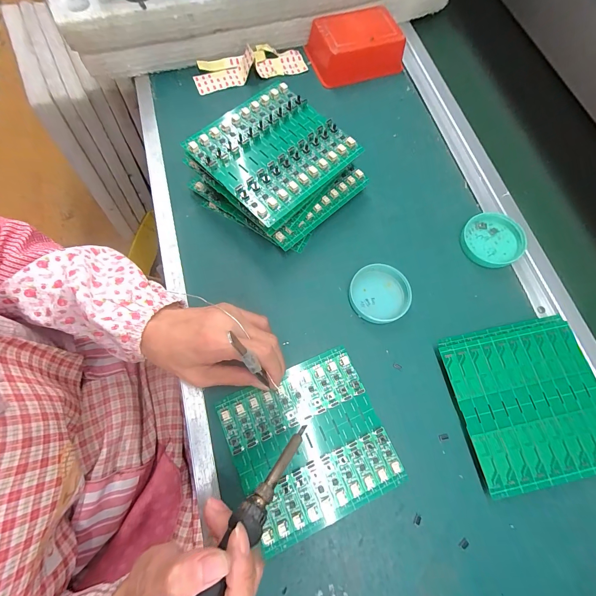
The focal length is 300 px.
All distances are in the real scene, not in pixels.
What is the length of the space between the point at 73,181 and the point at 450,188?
7.236 ft

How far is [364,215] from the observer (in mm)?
364

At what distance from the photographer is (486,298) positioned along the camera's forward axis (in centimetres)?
33.5

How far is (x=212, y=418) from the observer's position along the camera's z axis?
0.282 m

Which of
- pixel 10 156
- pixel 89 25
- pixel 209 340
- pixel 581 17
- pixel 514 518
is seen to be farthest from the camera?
pixel 10 156

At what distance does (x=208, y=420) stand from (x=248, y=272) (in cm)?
15.5

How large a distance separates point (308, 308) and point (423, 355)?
12.9 cm

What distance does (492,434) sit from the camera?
0.277 m

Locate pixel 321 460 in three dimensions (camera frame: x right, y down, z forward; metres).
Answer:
(0.022, 0.150, 0.275)

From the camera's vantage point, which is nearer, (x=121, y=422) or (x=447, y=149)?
(x=121, y=422)

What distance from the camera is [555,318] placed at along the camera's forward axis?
0.322m

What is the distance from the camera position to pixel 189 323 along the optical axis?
0.248 metres

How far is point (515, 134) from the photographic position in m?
0.530

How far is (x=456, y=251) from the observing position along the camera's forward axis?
35.1cm

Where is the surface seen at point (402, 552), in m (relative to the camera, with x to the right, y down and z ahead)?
(0.089, 0.218, 0.255)

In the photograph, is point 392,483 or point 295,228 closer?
point 392,483

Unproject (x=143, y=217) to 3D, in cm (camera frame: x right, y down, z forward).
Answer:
(-53.6, -28.1, 103.6)

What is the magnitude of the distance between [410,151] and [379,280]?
0.665 feet

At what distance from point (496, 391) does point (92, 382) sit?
0.447 metres

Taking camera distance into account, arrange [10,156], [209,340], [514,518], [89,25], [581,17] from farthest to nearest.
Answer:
[10,156], [581,17], [89,25], [514,518], [209,340]

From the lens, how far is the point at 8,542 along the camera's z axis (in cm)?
19.4

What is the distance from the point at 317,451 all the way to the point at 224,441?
8.6 cm

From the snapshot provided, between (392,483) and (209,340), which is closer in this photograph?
(209,340)
